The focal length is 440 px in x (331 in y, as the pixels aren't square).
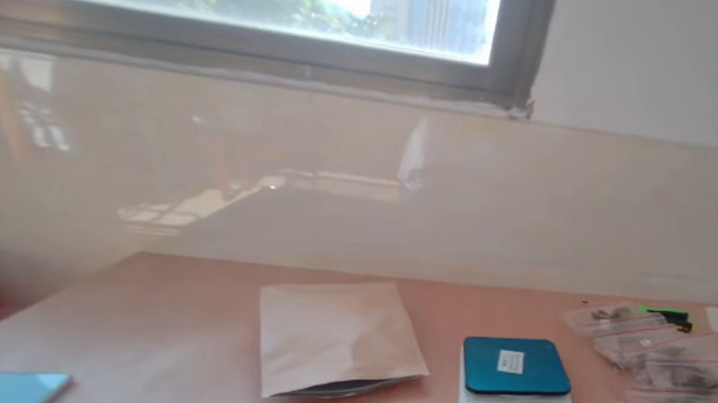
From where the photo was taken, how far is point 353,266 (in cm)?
73.2

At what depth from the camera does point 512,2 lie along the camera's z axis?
0.622m

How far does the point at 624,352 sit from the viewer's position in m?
0.481

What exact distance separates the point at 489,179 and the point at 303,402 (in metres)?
0.658

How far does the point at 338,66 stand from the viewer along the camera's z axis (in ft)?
2.367

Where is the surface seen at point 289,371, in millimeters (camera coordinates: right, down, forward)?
(-79, 243, 481)

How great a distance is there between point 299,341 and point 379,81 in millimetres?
481

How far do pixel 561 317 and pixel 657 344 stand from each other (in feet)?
0.512

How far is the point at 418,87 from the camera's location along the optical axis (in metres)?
0.693

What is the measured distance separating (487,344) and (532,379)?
9.1cm

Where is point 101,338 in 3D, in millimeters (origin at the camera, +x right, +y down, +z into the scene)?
(-293, 221, 600)

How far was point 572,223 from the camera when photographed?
0.677 meters

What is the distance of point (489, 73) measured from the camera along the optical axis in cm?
65.5

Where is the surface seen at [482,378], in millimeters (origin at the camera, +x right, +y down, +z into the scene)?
(132, 271, 457)

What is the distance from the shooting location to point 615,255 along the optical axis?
0.664 m

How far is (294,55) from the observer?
73.7 cm

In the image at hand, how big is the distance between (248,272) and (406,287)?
23.5 centimetres

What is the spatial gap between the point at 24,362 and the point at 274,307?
24.8 cm
